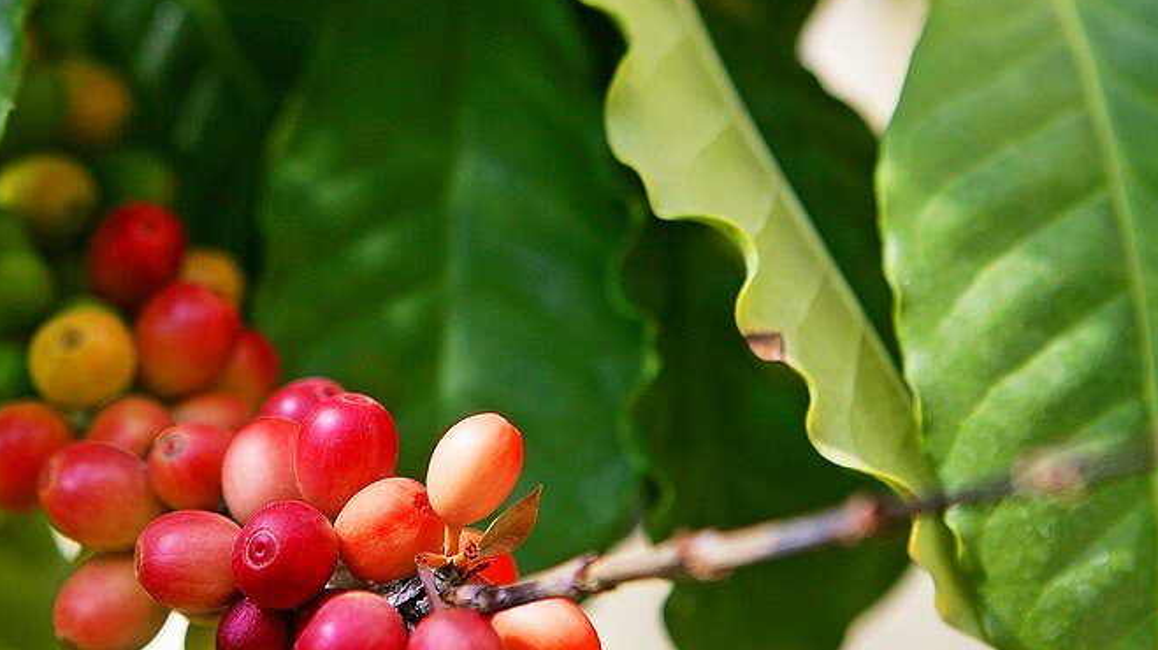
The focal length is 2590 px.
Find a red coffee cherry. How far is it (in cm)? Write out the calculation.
Position in the image: (343, 448)
Opposite edges: (308, 501), (376, 403)
Apparent size = √((376 - 308)² + (501 - 403)²) = 119 px
Physical size ≈ 1.5 cm
Depth = focal length × physical size / apparent size = 2590 × 1.5 / 119 = 32.6 cm
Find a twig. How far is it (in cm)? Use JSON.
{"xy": [826, 526], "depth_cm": 26.9}
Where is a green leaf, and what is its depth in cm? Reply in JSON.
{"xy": [1120, 331], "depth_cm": 38.7}
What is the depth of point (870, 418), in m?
0.375
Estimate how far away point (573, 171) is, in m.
0.446
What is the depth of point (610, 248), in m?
0.433
